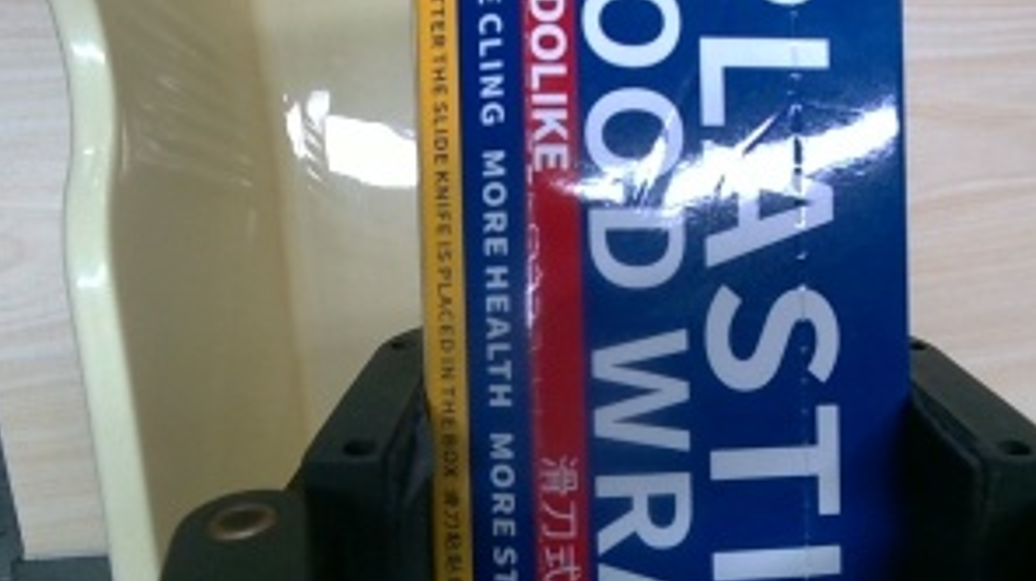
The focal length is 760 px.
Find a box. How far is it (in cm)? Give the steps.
Position in the image: (663, 61)
Edges: (429, 335), (904, 327)
Size in pixels = sqrt((904 - 429)^2 + (335 - 327)^2) = 475 px
Actual size: about 5.2 cm
Depth = focal length * actual size / size in pixels = 760 * 5.2 / 475 = 8.3 cm
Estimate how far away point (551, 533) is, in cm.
8.2
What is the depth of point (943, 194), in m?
0.36
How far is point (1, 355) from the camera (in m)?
0.30
